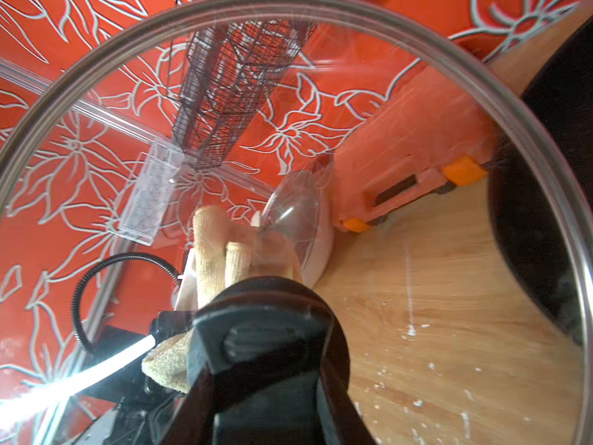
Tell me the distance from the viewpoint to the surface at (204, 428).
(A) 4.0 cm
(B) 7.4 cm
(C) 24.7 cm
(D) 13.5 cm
B
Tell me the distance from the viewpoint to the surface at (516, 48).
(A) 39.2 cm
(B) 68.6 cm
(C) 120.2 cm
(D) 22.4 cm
A
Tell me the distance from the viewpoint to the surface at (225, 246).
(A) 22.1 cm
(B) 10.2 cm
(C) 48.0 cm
A
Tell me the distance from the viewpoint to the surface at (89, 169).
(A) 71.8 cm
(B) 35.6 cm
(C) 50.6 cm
A
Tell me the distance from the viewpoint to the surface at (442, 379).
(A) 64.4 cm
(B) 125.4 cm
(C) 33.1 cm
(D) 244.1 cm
C
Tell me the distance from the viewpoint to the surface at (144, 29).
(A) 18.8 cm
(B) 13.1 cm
B
